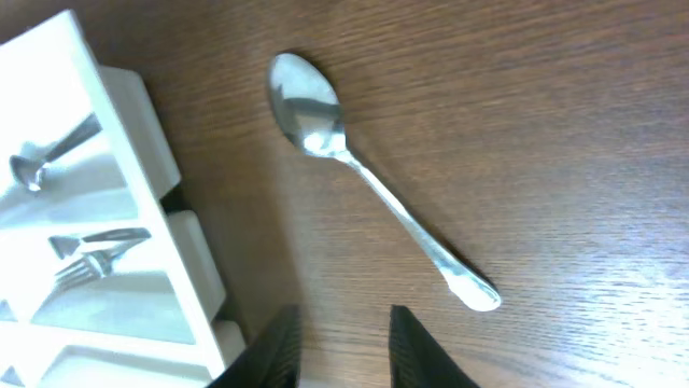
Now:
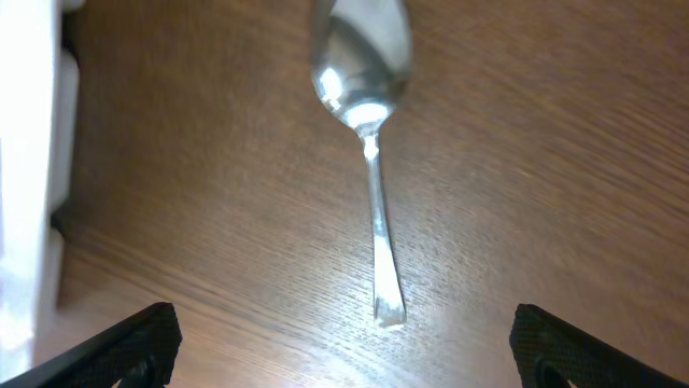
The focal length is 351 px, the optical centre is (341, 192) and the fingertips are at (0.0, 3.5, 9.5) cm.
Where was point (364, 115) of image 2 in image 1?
[335, 145]
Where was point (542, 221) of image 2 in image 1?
[550, 131]
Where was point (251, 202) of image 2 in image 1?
[318, 247]
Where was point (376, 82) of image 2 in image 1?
[332, 120]
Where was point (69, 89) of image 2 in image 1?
[194, 230]
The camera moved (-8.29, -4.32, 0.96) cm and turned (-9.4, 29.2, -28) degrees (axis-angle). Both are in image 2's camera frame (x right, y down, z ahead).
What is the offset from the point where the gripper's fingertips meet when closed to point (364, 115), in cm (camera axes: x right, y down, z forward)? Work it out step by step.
Match in image 1: (335, 145)
Lens distortion: small
With the camera's turn undone = (335, 145) rotated by (9.4, -29.2, 28) degrees = (186, 30)
Disparity in x = 186 - 364 = -178 px
Pixels from centre = 186 - 341 = -155 px
Depth = (focal length * move right - pixels from centre * move ahead) / disparity = (351 * (-8.29) - (-155) * 0.96) / (-178) = (-2909.79 - (-148.8)) / (-178) = -2760.99 / (-178) = 15.5 cm
Right of the camera = (x - centre x) * depth / focal length = (364 - 341) * 15.5 / 351 = 1.0 cm
Down from the camera = (y - centre y) * depth / focal length = (115 - 192) * 15.5 / 351 = -3.4 cm
From the fingertips = (right, down, depth) - fingertips = (1.0, -3.4, 15.5) - (0.0, 3.5, 9.5) = (1.0, -6.9, 6.0) cm
Between the fingers? no
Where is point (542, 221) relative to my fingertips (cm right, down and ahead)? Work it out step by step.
Match in image 1: (550, 131)
Lens distortion: small
With the camera's turn undone = (550, 131) rotated by (9.4, -29.2, 28) degrees = (374, 138)
Disparity in x = 374 - 542 = -168 px
Pixels from centre = 374 - 341 = 33 px
Depth = (focal length * move right - pixels from centre * move ahead) / disparity = (351 * (-8.29) - 33 * 0.96) / (-168) = (-2909.79 - 31.68) / (-168) = -2941.47 / (-168) = 17.5 cm
Right of the camera = (x - centre x) * depth / focal length = (542 - 341) * 17.5 / 351 = 10.0 cm
Down from the camera = (y - centre y) * depth / focal length = (221 - 192) * 17.5 / 351 = 1.4 cm
From the fingertips = (right, down, depth) - fingertips = (10.0, 1.4, 17.5) - (0.0, 3.5, 9.5) = (10.0, -2.1, 8.0) cm
Between the fingers? no
